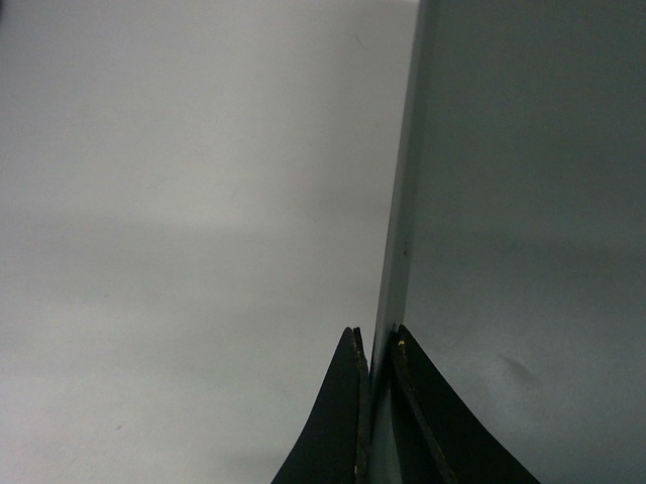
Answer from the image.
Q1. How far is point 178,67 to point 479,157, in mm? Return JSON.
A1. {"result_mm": 179}

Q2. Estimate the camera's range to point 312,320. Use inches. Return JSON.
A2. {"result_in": 6.7}

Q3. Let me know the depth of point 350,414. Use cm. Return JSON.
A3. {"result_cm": 7.1}

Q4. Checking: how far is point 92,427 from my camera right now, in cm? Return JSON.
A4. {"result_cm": 16.1}

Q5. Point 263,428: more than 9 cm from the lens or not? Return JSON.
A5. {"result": true}

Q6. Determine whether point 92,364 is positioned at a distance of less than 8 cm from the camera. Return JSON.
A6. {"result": false}

